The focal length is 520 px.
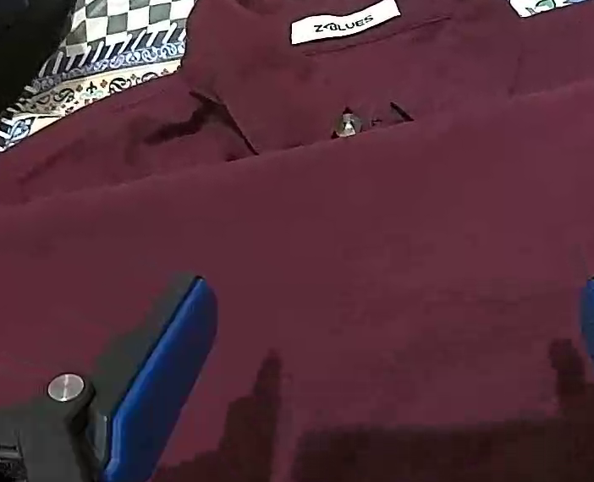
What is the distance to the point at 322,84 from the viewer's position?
23.3 cm

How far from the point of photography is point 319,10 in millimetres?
279

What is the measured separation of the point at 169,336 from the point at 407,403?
85 mm

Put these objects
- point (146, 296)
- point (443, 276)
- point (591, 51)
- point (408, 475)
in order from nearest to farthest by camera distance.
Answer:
1. point (408, 475)
2. point (443, 276)
3. point (146, 296)
4. point (591, 51)

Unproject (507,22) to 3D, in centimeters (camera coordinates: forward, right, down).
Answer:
(25.0, 11.4, -11.9)

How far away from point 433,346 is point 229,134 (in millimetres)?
130

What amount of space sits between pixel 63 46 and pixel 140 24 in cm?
5.7

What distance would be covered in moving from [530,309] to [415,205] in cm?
5.6

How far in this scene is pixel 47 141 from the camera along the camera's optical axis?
24.0 centimetres

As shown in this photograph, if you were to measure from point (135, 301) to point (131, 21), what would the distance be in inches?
7.18

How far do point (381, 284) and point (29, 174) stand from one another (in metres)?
0.177

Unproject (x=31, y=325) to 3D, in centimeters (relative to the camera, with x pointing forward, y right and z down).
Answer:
(19.5, -11.1, 3.9)

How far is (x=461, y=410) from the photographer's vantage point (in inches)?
5.82

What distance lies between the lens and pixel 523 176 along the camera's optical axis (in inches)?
7.04

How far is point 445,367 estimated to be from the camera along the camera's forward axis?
0.156m

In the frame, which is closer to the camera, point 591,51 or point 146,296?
point 146,296

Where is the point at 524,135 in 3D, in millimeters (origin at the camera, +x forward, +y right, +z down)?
(186, 88, -40)

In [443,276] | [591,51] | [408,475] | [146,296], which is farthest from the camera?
[591,51]

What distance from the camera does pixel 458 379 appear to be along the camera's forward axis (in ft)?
0.502

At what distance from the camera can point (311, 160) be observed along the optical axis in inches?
7.89

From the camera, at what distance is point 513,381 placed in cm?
14.8

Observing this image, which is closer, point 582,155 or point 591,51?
point 582,155

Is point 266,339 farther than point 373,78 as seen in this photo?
No
